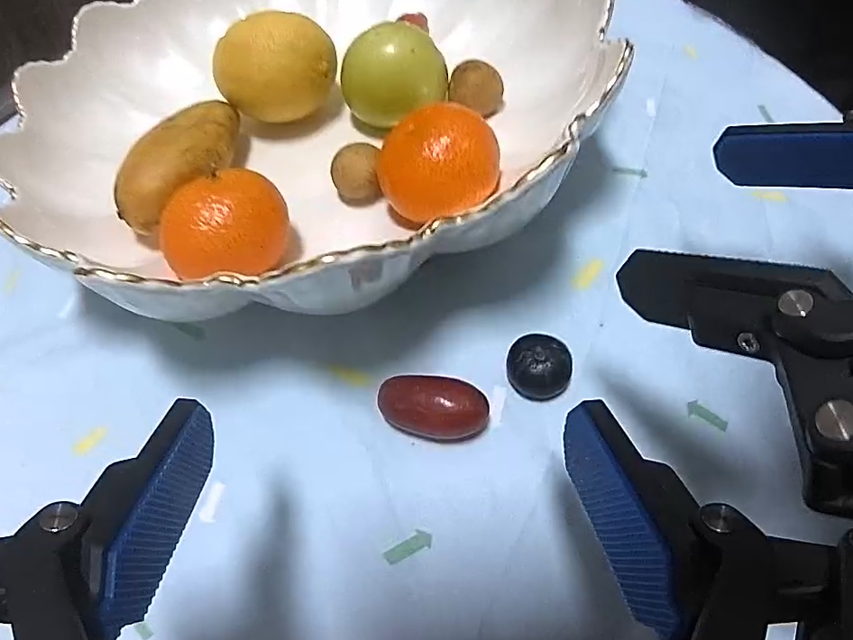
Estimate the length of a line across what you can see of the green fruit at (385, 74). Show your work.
Physical span: about 4.6 cm
Edge pixels: (344, 97), (436, 47)
Apparent span = sqrt((436 - 344)^2 + (97 - 47)^2) = 105 px
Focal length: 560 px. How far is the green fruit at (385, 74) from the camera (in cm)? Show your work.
Distance = focal length * physical span / apparent span = 560 * 4.6 / 105 = 24.5 cm
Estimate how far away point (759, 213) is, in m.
0.196
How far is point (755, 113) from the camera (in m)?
0.230
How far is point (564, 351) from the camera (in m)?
0.169
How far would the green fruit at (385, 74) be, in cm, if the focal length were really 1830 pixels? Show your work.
Distance = focal length * physical span / apparent span = 1830 * 4.6 / 105 = 80.2 cm
